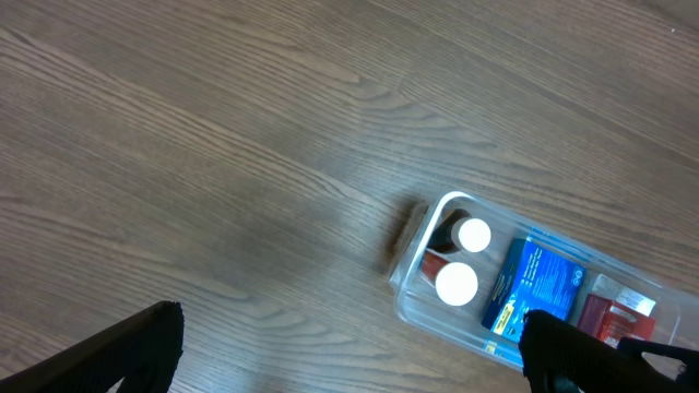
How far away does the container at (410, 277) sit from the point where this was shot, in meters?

0.322 metres

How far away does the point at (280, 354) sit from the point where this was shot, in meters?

0.405 metres

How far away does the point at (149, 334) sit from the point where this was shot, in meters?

0.080 metres

